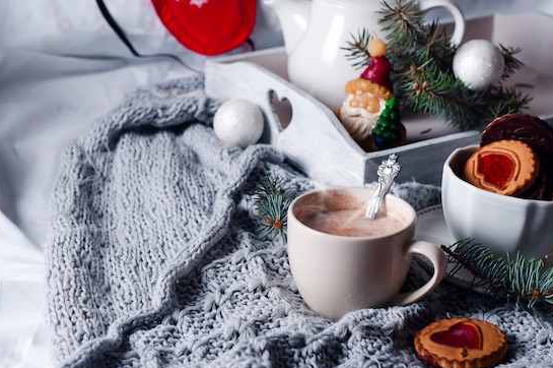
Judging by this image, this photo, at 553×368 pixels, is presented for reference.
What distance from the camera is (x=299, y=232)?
666 mm

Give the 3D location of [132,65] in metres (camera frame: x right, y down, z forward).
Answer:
(-0.24, -0.19, 1.32)

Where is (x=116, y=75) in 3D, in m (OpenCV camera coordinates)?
(-0.26, -0.17, 1.29)

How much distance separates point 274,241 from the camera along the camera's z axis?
82cm

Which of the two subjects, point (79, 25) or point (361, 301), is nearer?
point (361, 301)

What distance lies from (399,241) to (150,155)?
1.41ft

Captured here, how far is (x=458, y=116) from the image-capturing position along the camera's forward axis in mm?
939

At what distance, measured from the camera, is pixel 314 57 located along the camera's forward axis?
3.38 ft

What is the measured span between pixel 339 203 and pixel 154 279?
19 cm

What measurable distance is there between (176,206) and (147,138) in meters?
0.19

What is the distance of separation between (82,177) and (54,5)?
0.40m

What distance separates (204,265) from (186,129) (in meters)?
0.34

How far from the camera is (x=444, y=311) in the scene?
0.72 metres

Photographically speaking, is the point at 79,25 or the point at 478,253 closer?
the point at 478,253

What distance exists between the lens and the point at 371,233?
68 cm

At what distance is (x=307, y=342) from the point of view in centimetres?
64

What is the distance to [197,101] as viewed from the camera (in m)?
1.07

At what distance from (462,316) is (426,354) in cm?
8

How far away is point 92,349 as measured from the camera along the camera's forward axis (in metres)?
0.64

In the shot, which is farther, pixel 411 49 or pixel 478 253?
pixel 411 49

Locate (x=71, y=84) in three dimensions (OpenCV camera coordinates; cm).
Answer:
(-32, -15, 125)

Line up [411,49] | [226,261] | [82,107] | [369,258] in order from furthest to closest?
[82,107], [411,49], [226,261], [369,258]

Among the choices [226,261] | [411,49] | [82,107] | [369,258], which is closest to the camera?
[369,258]
